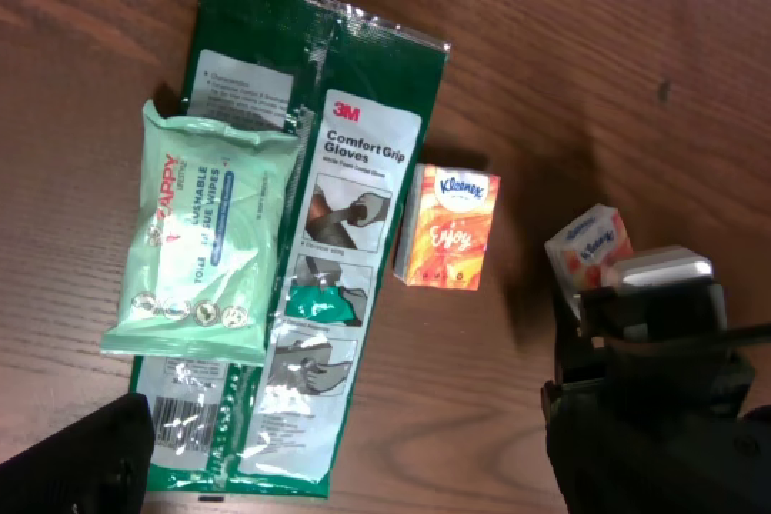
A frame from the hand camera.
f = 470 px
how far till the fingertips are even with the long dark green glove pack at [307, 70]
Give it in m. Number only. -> 0.198
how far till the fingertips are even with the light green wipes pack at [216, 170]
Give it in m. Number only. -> 0.151
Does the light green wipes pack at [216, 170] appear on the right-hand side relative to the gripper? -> No.
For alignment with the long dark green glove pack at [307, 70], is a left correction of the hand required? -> Yes.
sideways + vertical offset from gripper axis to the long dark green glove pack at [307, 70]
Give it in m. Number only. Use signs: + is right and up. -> [-0.022, 0.053]
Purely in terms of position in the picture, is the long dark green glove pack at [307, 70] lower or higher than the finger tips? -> Higher.
